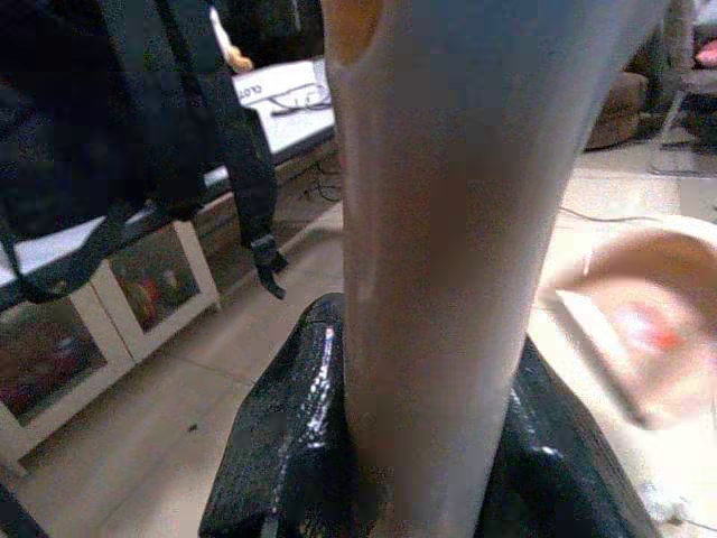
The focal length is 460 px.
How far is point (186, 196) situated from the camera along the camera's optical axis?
0.464 meters

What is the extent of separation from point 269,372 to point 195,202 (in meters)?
0.446

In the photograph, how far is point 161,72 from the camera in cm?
41.1

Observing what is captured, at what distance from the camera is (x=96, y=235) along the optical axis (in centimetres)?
45.4

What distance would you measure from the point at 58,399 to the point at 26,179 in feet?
2.826

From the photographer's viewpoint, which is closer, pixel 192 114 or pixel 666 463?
pixel 192 114

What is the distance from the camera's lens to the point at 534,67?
50 millimetres

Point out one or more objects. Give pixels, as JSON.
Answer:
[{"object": "peach dustpan", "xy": [638, 331]}]

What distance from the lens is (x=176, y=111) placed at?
1.407 feet

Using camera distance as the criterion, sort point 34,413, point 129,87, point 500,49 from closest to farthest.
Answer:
point 500,49 → point 129,87 → point 34,413

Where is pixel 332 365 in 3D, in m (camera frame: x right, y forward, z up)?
(-0.004, 0.065, -0.014)

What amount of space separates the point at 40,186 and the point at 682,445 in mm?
1090

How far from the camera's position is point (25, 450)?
104.2cm

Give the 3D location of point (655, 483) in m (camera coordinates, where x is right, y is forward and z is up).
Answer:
(0.509, 0.791, -0.375)

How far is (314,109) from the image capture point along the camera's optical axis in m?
0.835

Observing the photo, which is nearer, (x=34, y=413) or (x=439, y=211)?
(x=439, y=211)

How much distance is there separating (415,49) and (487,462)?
52 millimetres

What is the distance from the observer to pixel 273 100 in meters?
0.952
